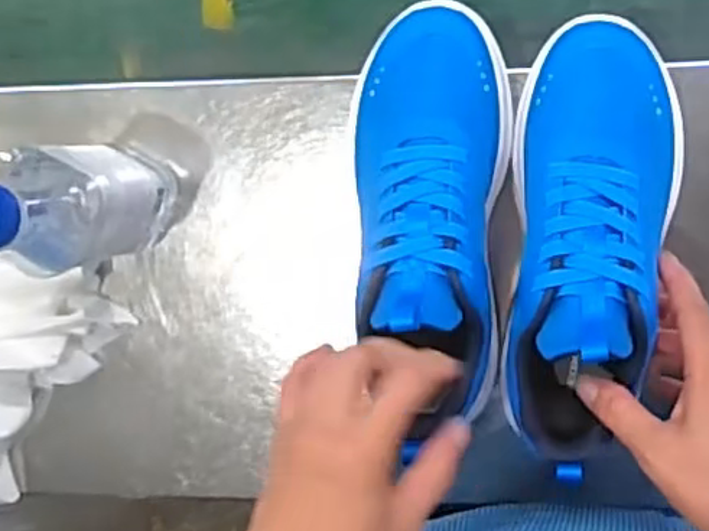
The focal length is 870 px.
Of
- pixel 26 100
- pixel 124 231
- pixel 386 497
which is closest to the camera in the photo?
pixel 386 497

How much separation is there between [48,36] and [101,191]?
0.180m

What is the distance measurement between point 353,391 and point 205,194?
0.207 metres

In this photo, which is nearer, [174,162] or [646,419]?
[646,419]

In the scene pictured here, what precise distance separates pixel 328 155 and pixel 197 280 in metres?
0.114

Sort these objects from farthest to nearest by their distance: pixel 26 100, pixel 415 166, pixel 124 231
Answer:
1. pixel 26 100
2. pixel 124 231
3. pixel 415 166

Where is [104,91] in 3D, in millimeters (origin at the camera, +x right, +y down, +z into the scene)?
(-150, -105, 540)

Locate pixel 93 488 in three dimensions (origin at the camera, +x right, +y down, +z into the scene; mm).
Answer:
(-176, 151, 606)

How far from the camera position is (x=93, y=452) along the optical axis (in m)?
0.602

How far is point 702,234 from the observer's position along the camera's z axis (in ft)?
1.593

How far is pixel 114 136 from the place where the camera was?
547mm

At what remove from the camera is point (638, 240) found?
1.381 feet

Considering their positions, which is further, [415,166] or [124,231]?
[124,231]

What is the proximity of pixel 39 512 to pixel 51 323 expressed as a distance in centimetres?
90.1

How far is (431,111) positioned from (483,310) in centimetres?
10.9

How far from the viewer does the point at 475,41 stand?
462 millimetres

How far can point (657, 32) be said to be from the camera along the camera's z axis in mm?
505

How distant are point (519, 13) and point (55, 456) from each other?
1.374 feet

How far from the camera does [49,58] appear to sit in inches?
23.05

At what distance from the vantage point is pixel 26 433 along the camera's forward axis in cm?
59.1

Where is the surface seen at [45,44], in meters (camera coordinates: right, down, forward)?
(-0.200, -0.144, 0.586)

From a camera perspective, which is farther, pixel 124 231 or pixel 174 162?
pixel 174 162

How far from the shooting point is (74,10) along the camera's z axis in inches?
22.75
